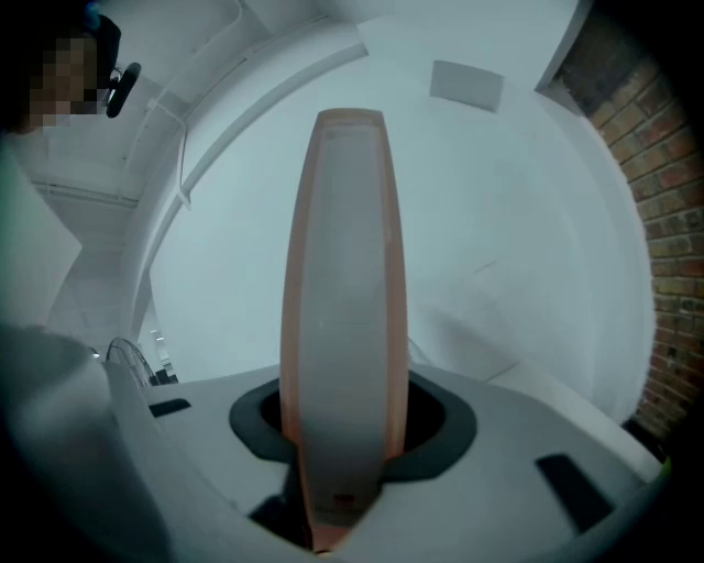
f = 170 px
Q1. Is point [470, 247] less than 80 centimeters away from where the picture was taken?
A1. Yes

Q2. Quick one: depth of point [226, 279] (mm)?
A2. Approximately 591 millimeters.

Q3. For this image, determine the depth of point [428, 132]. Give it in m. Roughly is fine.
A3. Close to 0.37 meters.

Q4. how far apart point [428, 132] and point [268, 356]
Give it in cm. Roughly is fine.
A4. I get 90 centimeters.

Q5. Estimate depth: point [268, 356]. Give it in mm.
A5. About 528 millimeters from the camera.

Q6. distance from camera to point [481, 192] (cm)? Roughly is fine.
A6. 34 centimeters.

